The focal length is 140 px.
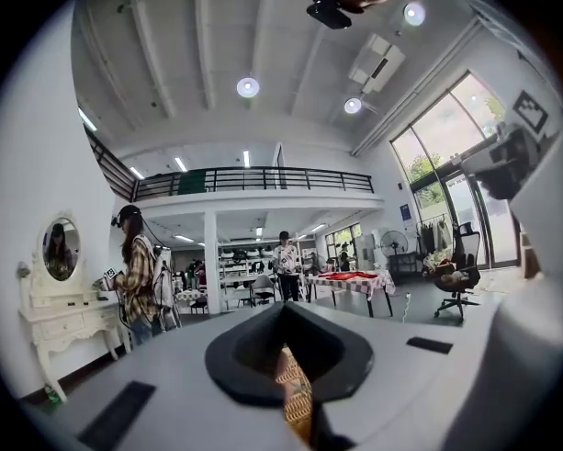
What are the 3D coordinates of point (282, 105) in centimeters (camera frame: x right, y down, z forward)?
(3.7, -417.4, 394.5)

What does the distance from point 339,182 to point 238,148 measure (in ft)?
13.261

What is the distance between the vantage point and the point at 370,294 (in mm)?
1314

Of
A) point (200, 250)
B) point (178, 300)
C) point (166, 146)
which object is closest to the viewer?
point (178, 300)

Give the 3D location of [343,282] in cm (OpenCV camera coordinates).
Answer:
(80.1, 73.8, 163.6)

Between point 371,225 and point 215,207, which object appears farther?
point 371,225

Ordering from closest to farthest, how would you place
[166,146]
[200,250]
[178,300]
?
[178,300], [166,146], [200,250]

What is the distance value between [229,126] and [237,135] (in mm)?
503

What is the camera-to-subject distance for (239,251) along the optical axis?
320.2 cm

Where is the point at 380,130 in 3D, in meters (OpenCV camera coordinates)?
(3.300, -3.183, 3.540)

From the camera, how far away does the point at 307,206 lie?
3.606m

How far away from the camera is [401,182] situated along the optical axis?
3.443 meters

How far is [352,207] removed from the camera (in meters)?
3.924

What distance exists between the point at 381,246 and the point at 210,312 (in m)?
5.225

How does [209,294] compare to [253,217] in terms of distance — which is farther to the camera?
[253,217]

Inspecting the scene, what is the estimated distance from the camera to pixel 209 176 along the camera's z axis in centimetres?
351.6

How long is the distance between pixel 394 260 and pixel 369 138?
4.187 m

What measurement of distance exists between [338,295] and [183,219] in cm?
499.4

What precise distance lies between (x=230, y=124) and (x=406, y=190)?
19.780 feet

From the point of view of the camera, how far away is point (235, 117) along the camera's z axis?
3.997 m

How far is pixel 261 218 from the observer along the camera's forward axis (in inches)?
175.94

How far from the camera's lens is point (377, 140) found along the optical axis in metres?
4.033

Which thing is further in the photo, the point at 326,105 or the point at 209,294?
the point at 326,105
